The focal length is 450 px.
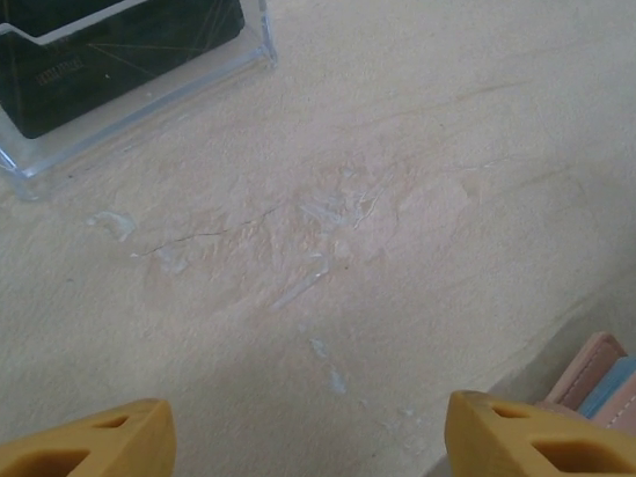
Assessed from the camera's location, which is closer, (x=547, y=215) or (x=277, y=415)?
(x=277, y=415)

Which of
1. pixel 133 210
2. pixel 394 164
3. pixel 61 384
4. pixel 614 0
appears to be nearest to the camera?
pixel 61 384

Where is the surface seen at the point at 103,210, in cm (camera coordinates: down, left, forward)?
(-0.9, 7.1, 14.7)

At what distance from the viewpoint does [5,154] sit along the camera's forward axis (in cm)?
14.8

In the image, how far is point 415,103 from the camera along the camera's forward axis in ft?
0.610

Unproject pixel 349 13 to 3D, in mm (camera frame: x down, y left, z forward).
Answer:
(-98, -13, 198)

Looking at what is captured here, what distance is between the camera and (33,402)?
0.404ft

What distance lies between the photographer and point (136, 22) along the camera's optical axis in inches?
5.58

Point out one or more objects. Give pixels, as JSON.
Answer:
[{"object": "clear card stand", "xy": [110, 79]}]

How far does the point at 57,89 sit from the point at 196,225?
0.060 meters

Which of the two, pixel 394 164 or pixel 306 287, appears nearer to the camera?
pixel 306 287

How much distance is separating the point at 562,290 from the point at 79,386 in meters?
0.165

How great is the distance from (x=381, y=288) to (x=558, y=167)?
0.095m

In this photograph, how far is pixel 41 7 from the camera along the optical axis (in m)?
0.127

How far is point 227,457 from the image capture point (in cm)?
12.7

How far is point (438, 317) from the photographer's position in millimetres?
154

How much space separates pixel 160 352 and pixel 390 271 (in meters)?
0.080

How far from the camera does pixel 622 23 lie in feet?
0.741
